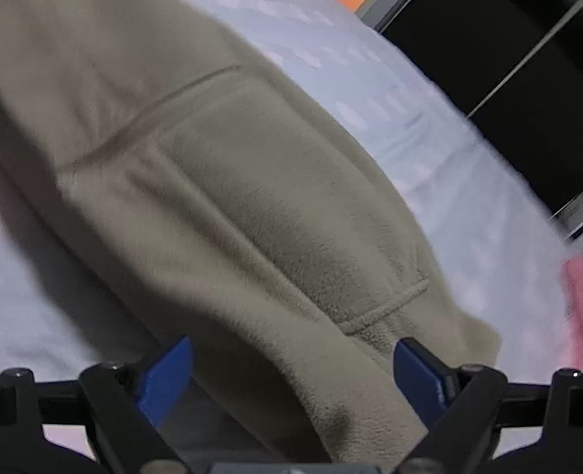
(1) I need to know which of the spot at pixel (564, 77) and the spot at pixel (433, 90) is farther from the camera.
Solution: The spot at pixel (564, 77)
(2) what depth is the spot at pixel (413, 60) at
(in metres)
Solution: 2.45 meters
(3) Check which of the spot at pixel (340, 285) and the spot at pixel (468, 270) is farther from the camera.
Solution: The spot at pixel (468, 270)
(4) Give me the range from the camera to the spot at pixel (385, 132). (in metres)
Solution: 0.81 meters
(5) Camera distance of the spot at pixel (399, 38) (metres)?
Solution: 2.44 meters
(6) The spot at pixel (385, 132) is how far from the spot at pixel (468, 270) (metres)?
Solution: 0.31 meters
